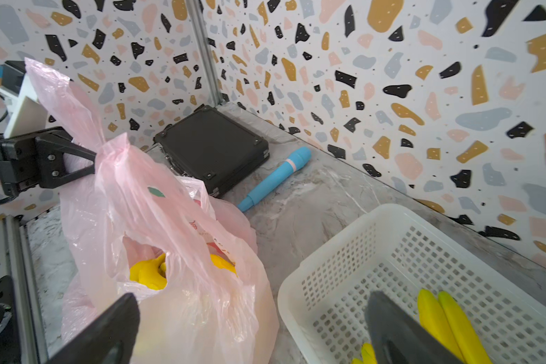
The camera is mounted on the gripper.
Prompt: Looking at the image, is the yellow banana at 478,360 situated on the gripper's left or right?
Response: Right.

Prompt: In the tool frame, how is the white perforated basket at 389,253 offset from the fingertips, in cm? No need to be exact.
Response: 24 centimeters to the right, then 23 centimeters down, then 26 centimeters forward.

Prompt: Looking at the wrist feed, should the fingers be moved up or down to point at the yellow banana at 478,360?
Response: Down.

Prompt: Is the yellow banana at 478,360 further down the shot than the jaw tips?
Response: Yep.

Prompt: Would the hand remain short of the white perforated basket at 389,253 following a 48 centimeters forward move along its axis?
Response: Nope.

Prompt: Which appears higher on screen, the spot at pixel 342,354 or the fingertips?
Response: The fingertips.

